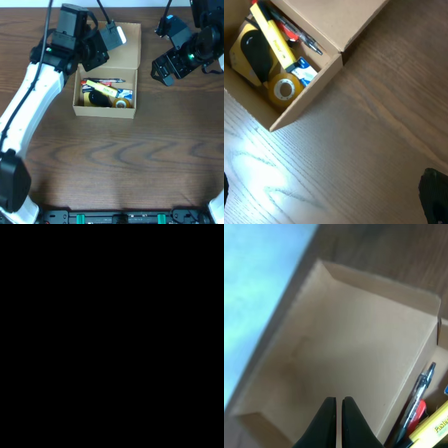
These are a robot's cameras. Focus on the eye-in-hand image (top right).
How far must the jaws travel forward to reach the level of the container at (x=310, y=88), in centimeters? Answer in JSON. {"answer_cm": 16.3}
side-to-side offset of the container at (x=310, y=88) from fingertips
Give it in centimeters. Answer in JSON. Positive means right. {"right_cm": -1.3}
